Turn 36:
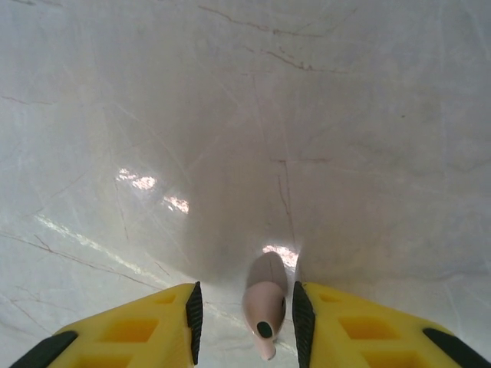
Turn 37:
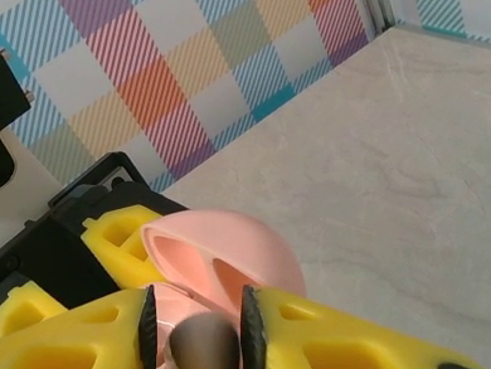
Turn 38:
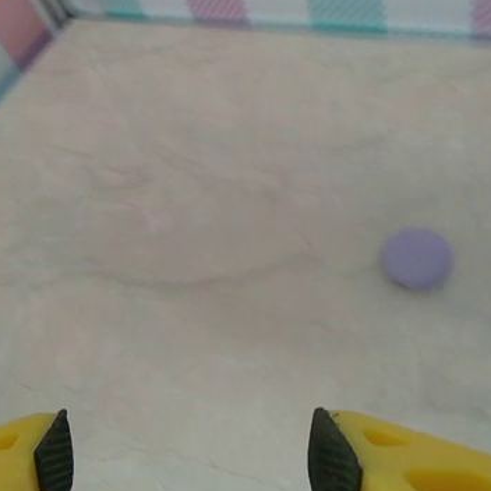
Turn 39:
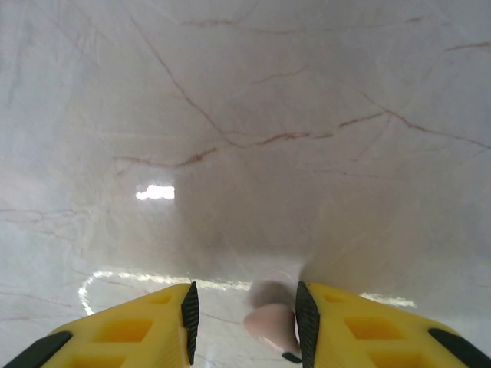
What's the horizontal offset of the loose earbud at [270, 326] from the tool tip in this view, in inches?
0.3 inches to the right
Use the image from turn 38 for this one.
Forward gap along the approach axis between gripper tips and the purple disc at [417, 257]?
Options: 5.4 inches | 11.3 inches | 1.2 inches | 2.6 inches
11.3 inches
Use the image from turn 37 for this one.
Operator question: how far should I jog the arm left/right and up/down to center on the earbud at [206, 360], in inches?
0.1 inches to the right, then 0.2 inches down
